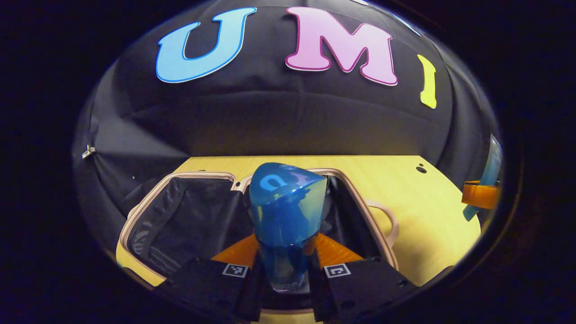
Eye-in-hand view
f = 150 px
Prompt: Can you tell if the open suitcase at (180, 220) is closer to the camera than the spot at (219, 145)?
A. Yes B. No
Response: A. Yes

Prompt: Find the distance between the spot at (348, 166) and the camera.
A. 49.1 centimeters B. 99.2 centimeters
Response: A. 49.1 centimeters

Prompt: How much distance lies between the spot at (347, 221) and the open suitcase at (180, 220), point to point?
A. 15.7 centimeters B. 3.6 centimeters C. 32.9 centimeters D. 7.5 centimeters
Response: C. 32.9 centimeters

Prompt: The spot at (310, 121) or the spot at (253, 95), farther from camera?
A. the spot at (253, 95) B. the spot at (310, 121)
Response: B. the spot at (310, 121)

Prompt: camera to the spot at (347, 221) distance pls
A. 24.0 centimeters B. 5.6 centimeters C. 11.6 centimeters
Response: A. 24.0 centimeters

